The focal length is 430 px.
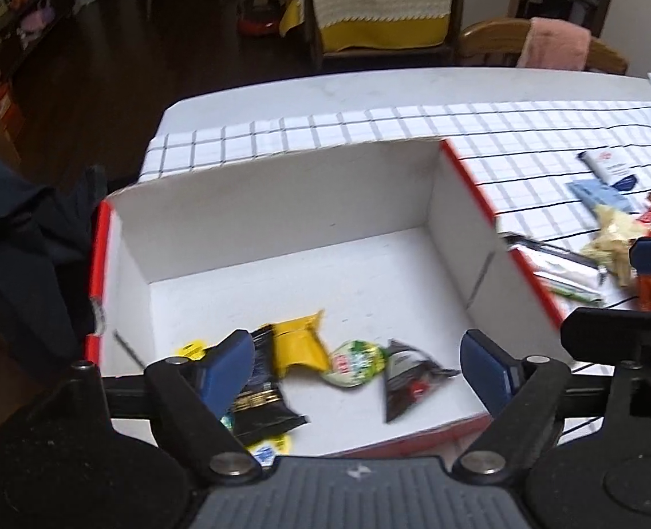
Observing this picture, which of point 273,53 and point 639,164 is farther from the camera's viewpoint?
point 273,53

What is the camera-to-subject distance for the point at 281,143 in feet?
1.65

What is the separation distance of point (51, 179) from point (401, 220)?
178.2 centimetres

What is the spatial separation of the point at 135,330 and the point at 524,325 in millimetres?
280

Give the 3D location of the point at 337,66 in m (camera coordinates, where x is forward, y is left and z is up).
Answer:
(1.973, -0.049, 0.983)

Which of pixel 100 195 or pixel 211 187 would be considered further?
pixel 100 195

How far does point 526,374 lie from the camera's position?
0.10 m

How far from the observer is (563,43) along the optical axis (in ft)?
2.44

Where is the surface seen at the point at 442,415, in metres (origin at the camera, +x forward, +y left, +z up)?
(0.297, -0.085, -0.113)

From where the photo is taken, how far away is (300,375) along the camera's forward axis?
1.051 feet

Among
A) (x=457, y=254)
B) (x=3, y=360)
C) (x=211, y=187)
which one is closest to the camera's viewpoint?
(x=211, y=187)

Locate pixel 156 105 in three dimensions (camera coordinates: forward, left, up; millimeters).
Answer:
(1894, 845, 763)

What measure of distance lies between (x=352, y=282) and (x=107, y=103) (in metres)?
2.14

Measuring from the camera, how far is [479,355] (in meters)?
0.13

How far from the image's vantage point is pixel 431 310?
353mm

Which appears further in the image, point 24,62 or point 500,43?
point 24,62

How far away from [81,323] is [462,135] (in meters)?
0.70

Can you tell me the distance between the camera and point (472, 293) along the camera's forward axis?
0.34 metres

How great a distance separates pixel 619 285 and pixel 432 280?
202 millimetres

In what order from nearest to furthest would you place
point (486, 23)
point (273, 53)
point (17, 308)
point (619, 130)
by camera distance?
1. point (619, 130)
2. point (17, 308)
3. point (486, 23)
4. point (273, 53)

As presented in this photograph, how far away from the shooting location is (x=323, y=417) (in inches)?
11.78

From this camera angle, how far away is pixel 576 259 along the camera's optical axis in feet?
1.18

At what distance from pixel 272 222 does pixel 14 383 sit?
47.74 inches
